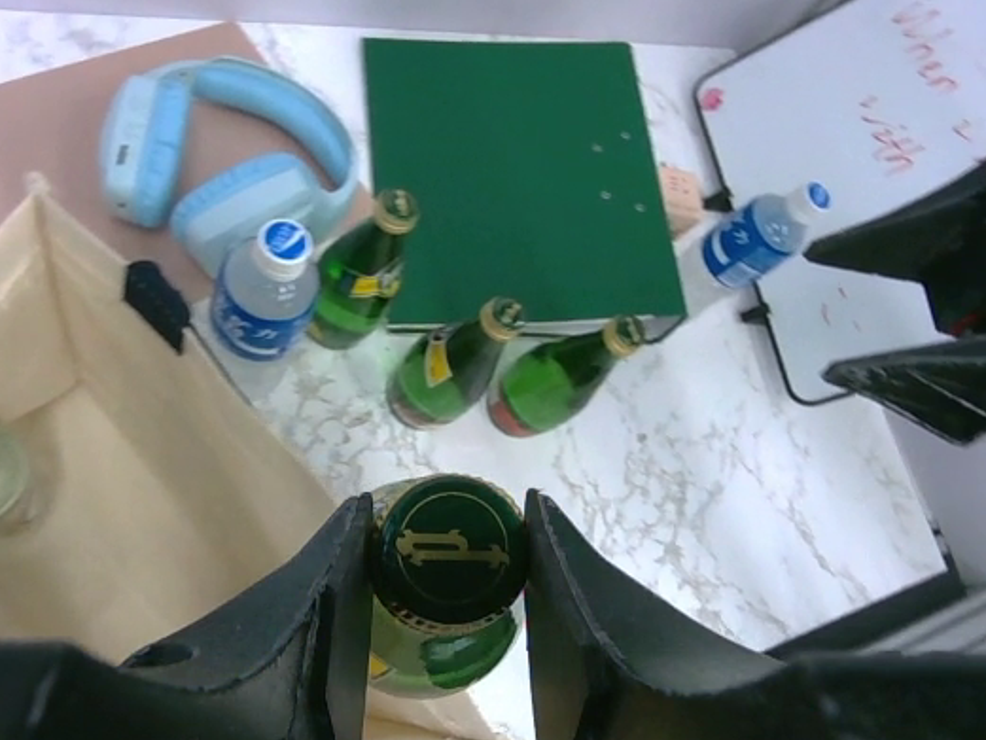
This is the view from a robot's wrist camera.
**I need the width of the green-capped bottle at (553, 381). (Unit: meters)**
0.057 m.

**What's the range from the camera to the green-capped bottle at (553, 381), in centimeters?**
58.2 cm.

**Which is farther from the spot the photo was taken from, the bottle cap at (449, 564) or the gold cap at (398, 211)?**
The gold cap.

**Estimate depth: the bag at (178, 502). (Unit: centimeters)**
54.1 cm.

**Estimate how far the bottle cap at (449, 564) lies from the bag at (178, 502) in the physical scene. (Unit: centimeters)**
46.8 cm.

